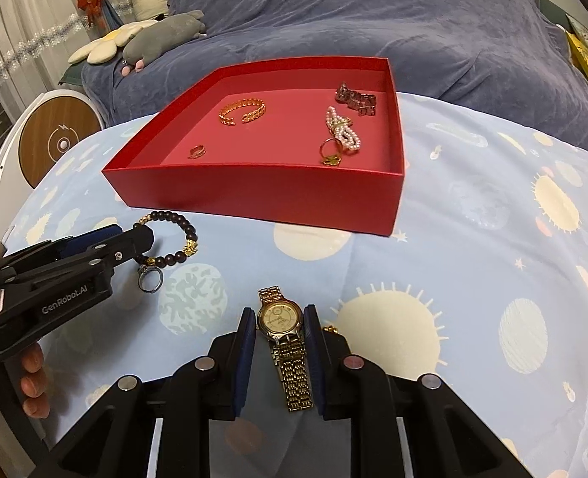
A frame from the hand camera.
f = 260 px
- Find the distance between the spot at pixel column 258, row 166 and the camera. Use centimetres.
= 13.8
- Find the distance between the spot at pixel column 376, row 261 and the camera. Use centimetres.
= 14.9
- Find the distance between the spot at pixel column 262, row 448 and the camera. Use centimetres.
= 9.5
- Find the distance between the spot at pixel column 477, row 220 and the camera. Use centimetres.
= 15.3
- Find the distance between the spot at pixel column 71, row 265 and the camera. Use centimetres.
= 9.1
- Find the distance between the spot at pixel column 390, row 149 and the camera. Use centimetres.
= 20.3
